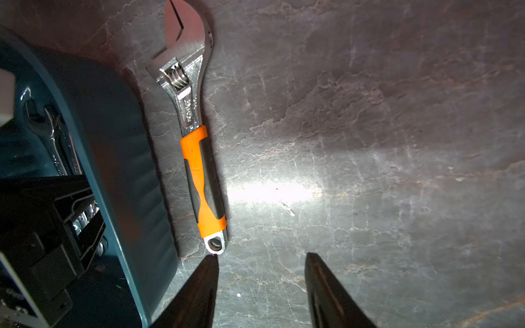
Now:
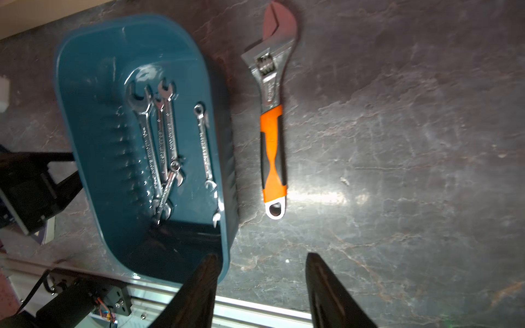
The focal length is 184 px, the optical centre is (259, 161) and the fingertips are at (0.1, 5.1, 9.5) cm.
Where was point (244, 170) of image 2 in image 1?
[178, 200]
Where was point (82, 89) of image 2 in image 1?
out of view
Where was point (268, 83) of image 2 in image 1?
[184, 100]
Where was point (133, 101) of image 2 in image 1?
[33, 124]
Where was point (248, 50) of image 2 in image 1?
[154, 60]
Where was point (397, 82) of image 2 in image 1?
[337, 95]
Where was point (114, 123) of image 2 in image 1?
[9, 153]
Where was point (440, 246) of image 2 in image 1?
[398, 277]
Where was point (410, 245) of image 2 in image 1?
[367, 277]
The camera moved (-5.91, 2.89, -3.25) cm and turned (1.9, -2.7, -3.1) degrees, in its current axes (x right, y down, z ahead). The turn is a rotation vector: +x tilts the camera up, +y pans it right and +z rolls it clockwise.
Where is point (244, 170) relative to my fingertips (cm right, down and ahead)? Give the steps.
In image 1: (178, 200)
Lens distortion: small
With the camera's turn undone = (178, 200) rotated by (-1.9, 2.7, 3.1) degrees = (186, 201)
Shift in x = 186 - 244 = -58 px
Pixels from centre = 186 - 259 = -73 px
Depth = (focal length × move right - pixels from centre × move ahead) / shift = (184 × (-5.91) - (-73) × (-3.25)) / (-58) = (-1087.44 - 237.25) / (-58) = -1324.69 / (-58) = 22.8 cm
Right of the camera = (x - centre x) × depth / focal length = (244 - 259) × 22.8 / 184 = -1.9 cm
Down from the camera = (y - centre y) × depth / focal length = (170 - 161) × 22.8 / 184 = 1.1 cm
From the fingertips = (right, down, depth) - fingertips = (-1.9, 1.1, 22.8) - (0.1, 5.1, 9.5) = (-2.0, -4.0, 13.3) cm
Between the fingers? no
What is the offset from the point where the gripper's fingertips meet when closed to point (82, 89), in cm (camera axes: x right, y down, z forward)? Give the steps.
In image 1: out of view, so can't triangulate
Depth ≈ 19.7 cm
Right of the camera ≈ -19.0 cm
Down from the camera ≈ -7.2 cm
From the fingertips = (right, down, depth) - fingertips = (-19.0, -7.2, 19.7) - (0.1, 5.1, 9.5) = (-19.1, -12.3, 10.2) cm
Between the fingers? no
